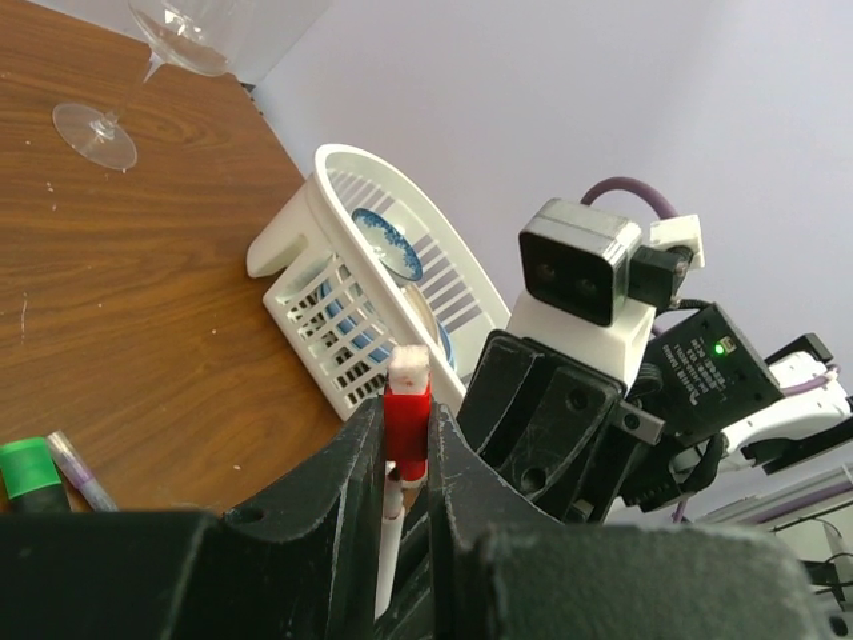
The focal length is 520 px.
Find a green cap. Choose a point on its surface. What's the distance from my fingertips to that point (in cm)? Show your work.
Where the fingertips would meet: at (406, 410), depth ≈ 14.8 cm
Green cap: at (28, 470), depth ≈ 30.6 cm
Forward = object depth - fingertip depth = 30.6 - 14.8 = 15.8 cm
Right of the fingertips ≈ -23.4 cm
Down from the fingertips ≈ 6.2 cm
Straight-line distance = sqrt(forward^2 + right^2 + down^2) = sqrt(15.8^2 + (-23.4)^2 + 6.2^2) = 28.9 cm
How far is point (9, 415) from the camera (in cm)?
32.9
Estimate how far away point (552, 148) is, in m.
0.783
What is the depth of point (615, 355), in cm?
20.9
